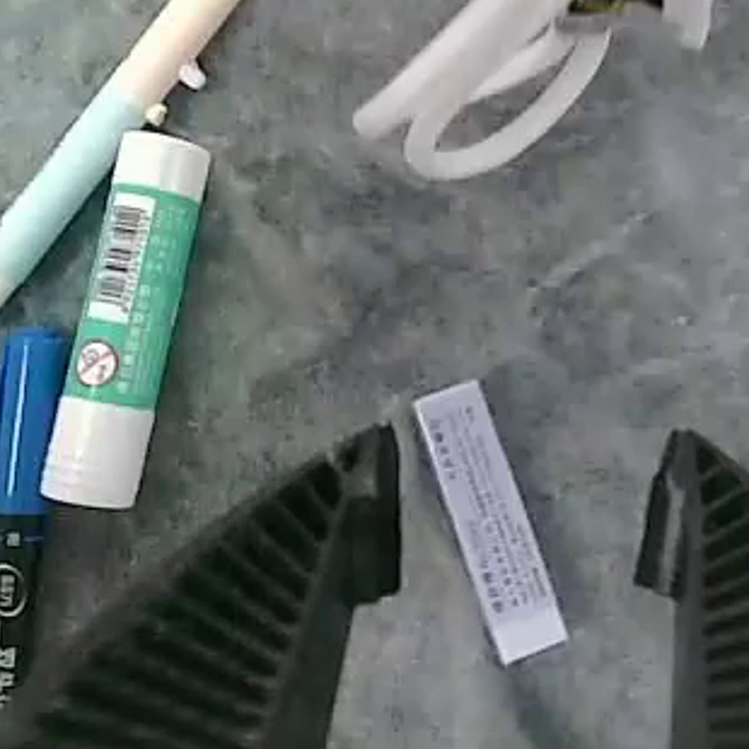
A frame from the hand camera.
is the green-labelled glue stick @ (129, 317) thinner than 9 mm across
No.
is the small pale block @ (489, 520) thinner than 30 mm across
Yes.
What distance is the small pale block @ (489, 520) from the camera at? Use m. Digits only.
0.251
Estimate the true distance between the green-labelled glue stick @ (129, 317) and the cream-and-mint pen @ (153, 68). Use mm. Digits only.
63
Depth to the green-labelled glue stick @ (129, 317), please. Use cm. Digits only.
24.3
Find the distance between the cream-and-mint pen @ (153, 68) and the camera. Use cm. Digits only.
26.4
